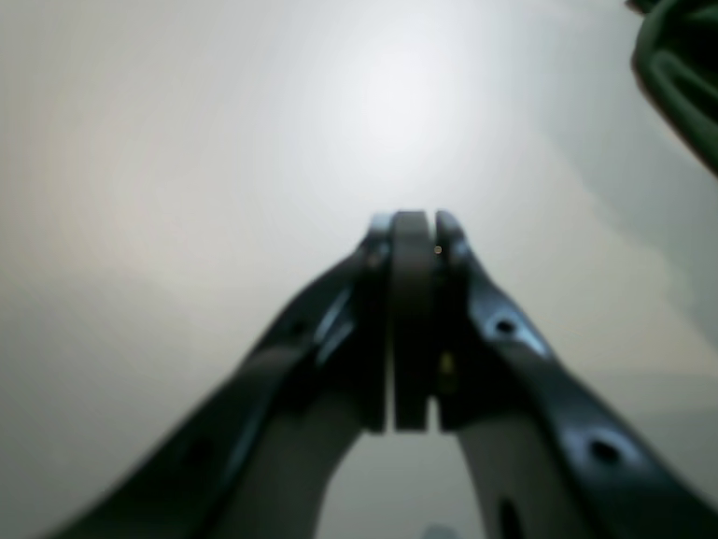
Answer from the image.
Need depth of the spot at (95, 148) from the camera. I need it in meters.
0.213
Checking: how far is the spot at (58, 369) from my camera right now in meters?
0.171
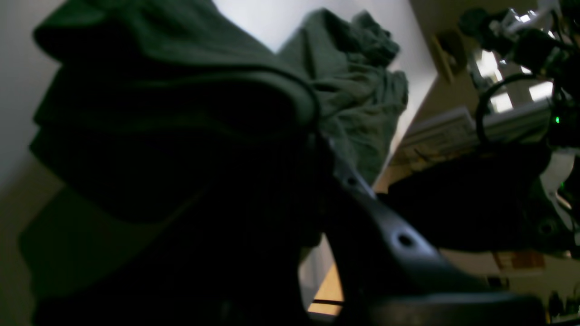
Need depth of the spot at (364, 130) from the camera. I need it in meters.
0.325
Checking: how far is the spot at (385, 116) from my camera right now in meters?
0.377
